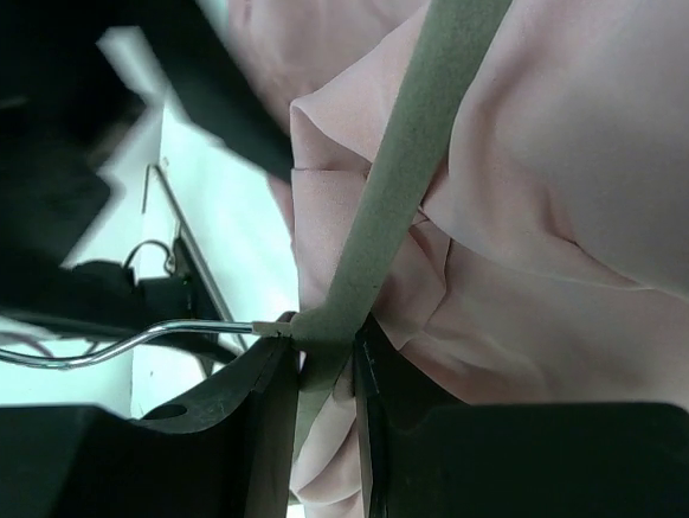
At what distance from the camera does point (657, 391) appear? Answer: 13.5 centimetres.
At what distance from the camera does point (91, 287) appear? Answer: 13.8 centimetres.
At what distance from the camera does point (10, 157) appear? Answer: 13.6 centimetres.
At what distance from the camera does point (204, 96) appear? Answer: 15.7 centimetres.
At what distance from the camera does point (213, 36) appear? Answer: 14.3 centimetres.
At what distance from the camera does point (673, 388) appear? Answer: 13.3 centimetres.
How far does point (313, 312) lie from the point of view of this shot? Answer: 12.3 centimetres.
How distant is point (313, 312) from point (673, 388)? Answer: 10.6 centimetres.
